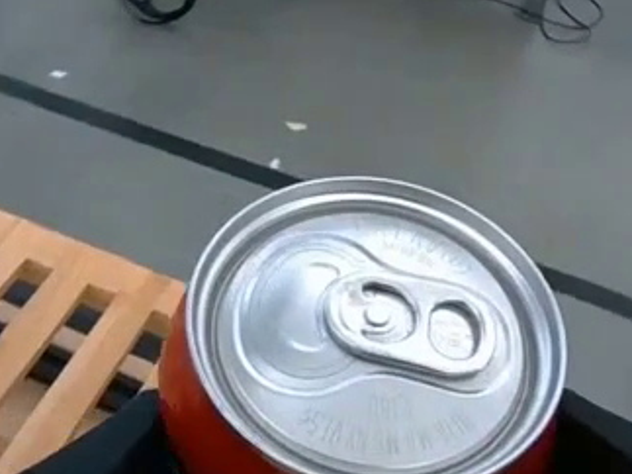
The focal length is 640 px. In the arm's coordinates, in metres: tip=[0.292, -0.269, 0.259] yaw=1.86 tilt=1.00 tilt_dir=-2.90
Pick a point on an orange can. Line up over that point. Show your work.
Orange can: at (359, 341)
Spot straight below the gripper: (364, 412)
Gap right in the picture: about -0.005 m
Gap up in the picture: about -0.003 m
Picture right, in the arm's axes = (cos(yaw), sin(yaw)) = (cos(1.86), sin(1.86)) = (-0.285, 0.958)
Picture up, in the arm's axes = (-sin(yaw), cos(yaw)) = (-0.958, -0.285)
Move = gap right * picture right + gap up * picture up = -0.005 * (-0.285, 0.958) + (-0.003) * (-0.958, -0.285) = (0.004, -0.004) m
Goal = tip + move = (0.292, -0.269) + (0.004, -0.004) = (0.296, -0.273) m
Length of the move = sqrt(0.004^2 + (-0.004)^2) = 0.006 m
Lined up before the move (within 0.02 m)? 0.006 < 0.02, so yes
